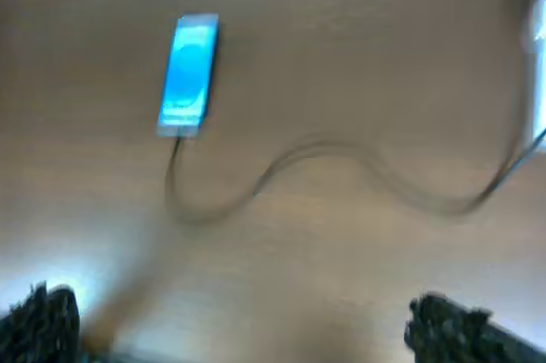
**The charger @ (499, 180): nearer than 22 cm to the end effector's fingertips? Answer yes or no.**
no

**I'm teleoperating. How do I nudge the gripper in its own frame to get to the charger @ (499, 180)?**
27.5 cm to the right; 9.3 cm down; 28.5 cm forward

